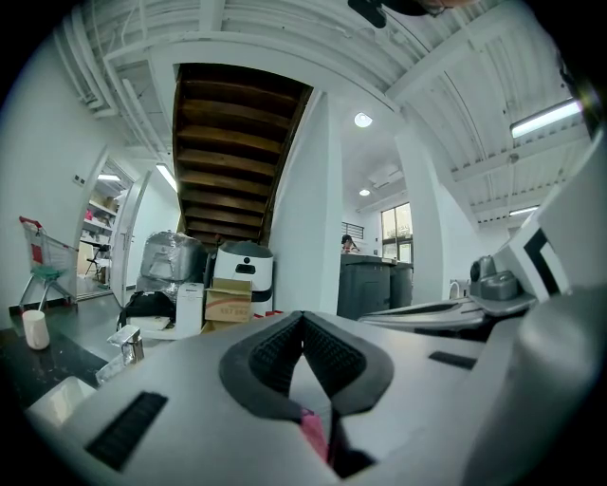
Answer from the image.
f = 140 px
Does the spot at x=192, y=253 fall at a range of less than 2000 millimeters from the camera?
yep
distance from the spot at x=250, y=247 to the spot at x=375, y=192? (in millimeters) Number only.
6932
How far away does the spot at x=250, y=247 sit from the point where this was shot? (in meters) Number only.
1.212
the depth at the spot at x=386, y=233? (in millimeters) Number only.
6729
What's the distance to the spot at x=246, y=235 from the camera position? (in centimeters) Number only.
222.7
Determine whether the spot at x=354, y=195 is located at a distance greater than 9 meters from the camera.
nope
